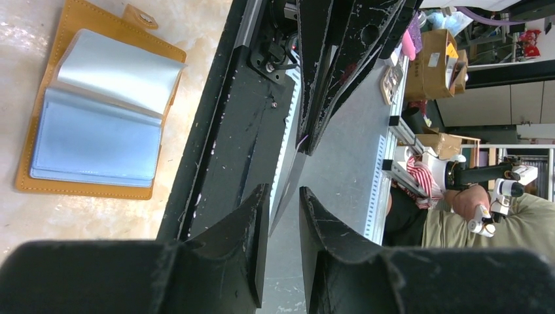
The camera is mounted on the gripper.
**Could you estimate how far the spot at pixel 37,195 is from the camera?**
22.1 centimeters.

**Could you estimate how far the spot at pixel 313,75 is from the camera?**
15.0 centimeters.

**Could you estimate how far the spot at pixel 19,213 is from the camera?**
21.4 centimeters.

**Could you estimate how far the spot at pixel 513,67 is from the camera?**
403.1 centimeters.

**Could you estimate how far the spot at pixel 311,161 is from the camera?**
49.9 centimeters.

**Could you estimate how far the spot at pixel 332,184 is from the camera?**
55.7 centimeters.

